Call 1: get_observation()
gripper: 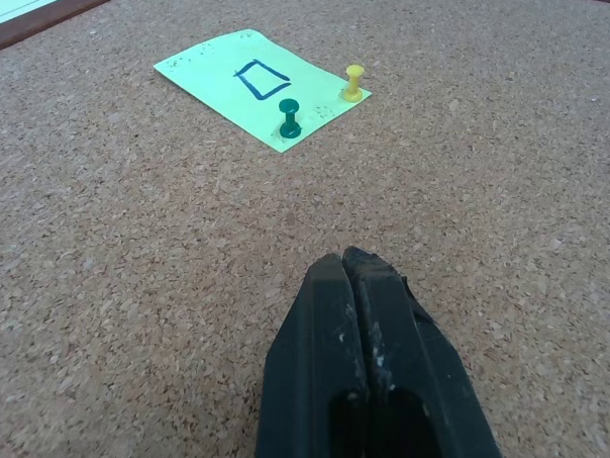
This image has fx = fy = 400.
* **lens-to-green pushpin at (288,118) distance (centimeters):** 13.9
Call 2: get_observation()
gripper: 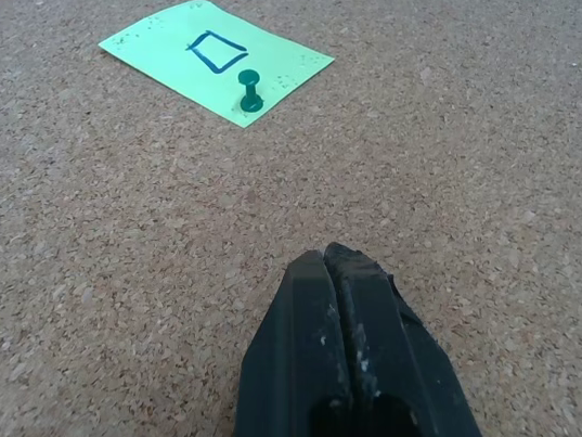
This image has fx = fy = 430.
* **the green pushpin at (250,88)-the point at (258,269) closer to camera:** point at (258,269)
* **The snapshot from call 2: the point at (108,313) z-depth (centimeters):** 10.0
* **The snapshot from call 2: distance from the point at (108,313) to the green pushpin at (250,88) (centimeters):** 8.2
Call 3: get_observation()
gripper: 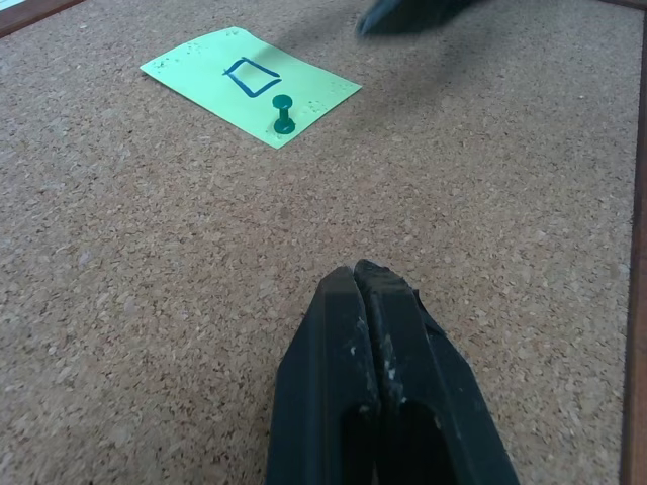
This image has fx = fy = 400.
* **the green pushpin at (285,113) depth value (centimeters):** 14.3
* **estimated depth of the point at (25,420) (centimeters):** 8.5
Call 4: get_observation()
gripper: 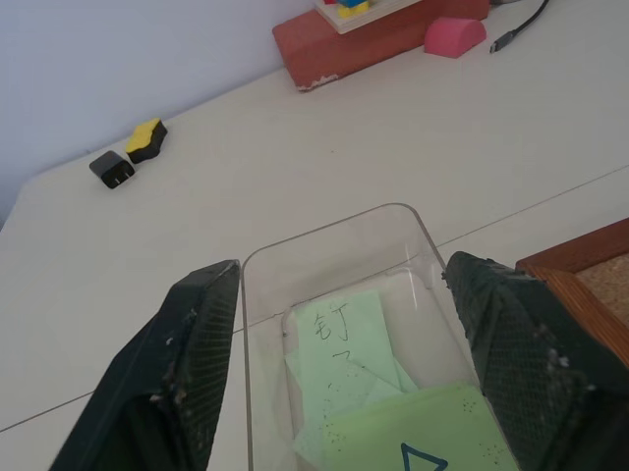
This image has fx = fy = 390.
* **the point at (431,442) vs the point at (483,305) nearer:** point at (483,305)
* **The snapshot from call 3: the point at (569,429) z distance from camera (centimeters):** 8.8
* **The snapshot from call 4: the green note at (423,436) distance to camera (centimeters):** 18.6
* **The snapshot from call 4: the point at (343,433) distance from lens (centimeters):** 19.8
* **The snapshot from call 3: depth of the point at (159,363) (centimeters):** 9.4
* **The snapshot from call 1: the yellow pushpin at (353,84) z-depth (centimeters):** 15.5
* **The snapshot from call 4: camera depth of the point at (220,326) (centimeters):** 8.2
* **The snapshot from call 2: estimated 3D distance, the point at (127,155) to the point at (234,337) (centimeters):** 6.9
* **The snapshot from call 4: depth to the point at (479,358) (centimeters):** 8.7
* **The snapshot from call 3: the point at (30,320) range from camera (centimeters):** 9.9
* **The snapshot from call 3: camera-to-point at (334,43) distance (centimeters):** 18.5
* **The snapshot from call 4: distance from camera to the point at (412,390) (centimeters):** 20.5
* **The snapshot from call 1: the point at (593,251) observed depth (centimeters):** 11.3
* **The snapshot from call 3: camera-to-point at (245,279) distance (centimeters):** 10.8
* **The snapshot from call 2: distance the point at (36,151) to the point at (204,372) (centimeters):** 9.1
